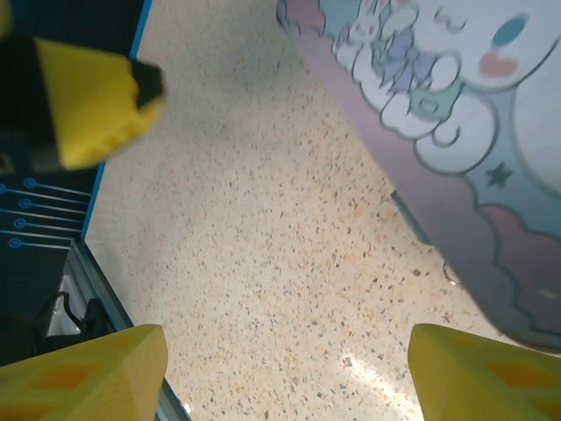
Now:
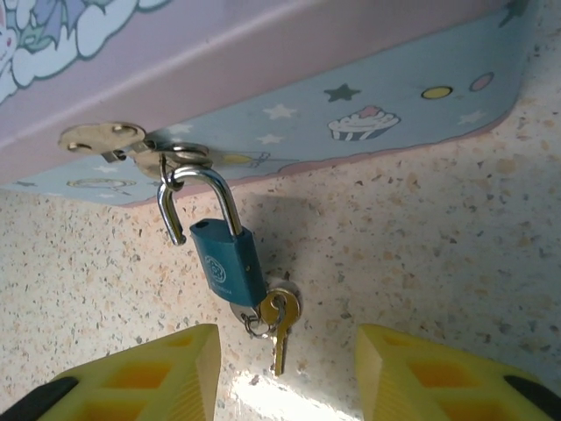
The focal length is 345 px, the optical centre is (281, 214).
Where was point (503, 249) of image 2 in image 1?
out of view
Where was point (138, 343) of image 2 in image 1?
[415, 275]
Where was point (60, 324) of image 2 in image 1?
[318, 248]
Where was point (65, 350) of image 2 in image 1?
[323, 271]
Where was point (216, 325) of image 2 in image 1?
on the gripper
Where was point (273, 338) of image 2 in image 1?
out of view
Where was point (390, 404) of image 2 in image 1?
on the gripper
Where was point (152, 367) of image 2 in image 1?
on the gripper
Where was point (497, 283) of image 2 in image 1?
out of view
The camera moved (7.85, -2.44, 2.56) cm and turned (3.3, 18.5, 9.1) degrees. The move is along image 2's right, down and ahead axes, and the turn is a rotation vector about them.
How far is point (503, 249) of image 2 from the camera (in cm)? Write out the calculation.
Match in image 1: out of view, so can't triangulate
Estimated depth ~ 9.0 cm
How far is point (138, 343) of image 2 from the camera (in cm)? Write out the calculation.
Match in image 1: (415, 275)
Lens distortion: small
Without the rotation = (415, 275) rotated by (-3.3, -18.5, -9.1) degrees = (307, 278)
Parallax in x = 307 - 138 = 169 px
Pixels from centre = 307 - 281 = 26 px
Depth = (focal length * move right - pixels from centre * move ahead) / parallax = (345 * 7.85 - 26 * 2.56) / 169 = (2708.25 - 66.56) / 169 = 2641.69 / 169 = 15.6 cm
